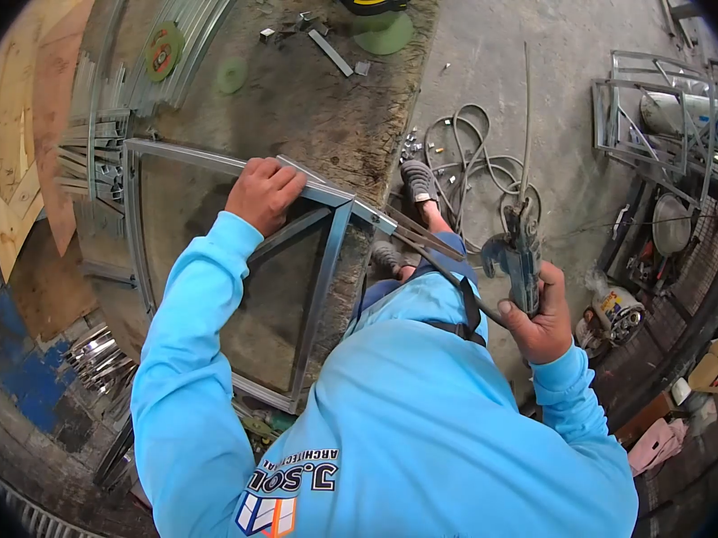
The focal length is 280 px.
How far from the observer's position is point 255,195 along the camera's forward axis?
338mm

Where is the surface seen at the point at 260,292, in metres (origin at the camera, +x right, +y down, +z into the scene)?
(-0.213, 0.050, 0.570)

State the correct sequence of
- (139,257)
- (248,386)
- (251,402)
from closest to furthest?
1. (139,257)
2. (248,386)
3. (251,402)

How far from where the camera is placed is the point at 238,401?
872mm

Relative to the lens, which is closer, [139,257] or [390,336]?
[390,336]

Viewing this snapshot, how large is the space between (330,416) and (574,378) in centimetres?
29.2

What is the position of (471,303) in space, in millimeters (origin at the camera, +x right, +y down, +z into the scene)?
(193, 59, 447)

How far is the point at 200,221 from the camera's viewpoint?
53.5cm

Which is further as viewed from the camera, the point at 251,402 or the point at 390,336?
the point at 251,402

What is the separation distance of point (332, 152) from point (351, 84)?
0.116m

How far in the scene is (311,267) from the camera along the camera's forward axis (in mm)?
525

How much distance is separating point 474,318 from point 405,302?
0.137 m

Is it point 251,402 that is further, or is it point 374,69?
point 251,402

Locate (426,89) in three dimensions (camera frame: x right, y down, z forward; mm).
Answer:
(264, -702, 892)

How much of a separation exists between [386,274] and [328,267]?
2.839ft

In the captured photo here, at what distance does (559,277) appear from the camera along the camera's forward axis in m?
0.223

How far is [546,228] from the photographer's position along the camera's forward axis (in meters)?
1.038

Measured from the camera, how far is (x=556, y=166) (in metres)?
0.875

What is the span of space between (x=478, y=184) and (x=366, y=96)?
864 millimetres

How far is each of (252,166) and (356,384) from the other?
313 millimetres

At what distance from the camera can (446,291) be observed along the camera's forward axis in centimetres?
49.5

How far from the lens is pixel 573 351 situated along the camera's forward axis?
23.8 centimetres

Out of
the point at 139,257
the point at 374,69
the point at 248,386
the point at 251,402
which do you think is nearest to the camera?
the point at 374,69
